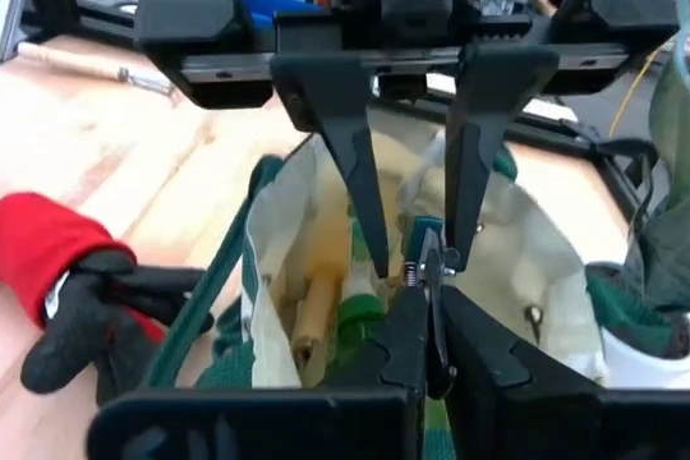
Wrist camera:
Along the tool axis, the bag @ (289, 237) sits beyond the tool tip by 8cm.
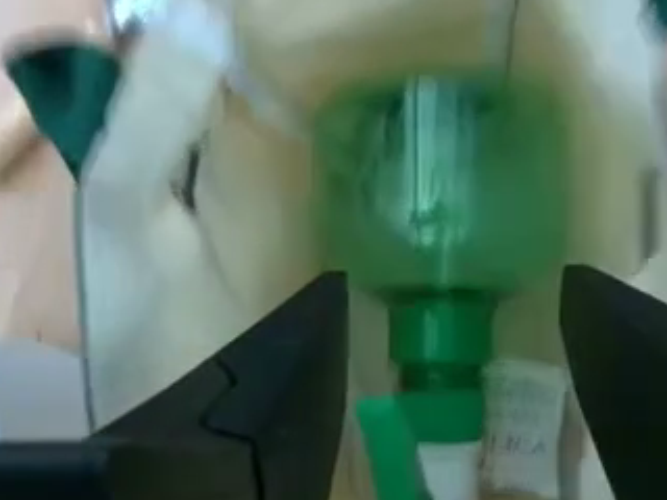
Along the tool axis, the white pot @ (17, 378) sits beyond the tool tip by 10cm.
